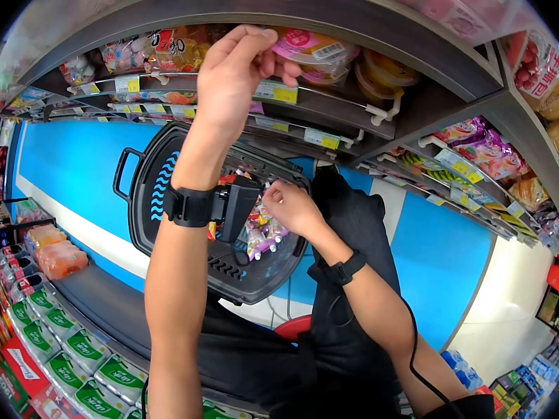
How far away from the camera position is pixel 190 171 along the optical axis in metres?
0.172

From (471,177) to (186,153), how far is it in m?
0.478

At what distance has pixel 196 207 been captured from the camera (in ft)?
0.609

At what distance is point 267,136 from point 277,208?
0.454 meters

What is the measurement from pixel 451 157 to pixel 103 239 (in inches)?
54.11

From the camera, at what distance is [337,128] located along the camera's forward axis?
0.453 metres

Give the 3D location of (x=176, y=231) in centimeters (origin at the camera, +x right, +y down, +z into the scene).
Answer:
(-10.0, 2.0, 19.0)

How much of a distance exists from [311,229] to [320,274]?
0.086 metres

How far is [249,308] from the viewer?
882 mm

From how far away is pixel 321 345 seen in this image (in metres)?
0.369

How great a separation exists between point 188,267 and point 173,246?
26 mm

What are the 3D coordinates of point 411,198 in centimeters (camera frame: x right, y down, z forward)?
(54.8, -5.0, 77.5)

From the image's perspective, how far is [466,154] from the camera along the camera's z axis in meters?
0.264

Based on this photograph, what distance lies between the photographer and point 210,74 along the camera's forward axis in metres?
0.137

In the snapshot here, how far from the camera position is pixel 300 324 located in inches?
18.48

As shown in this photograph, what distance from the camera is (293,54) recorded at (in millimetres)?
151

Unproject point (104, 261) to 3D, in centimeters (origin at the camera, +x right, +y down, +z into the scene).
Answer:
(-95.9, 27.6, 86.3)
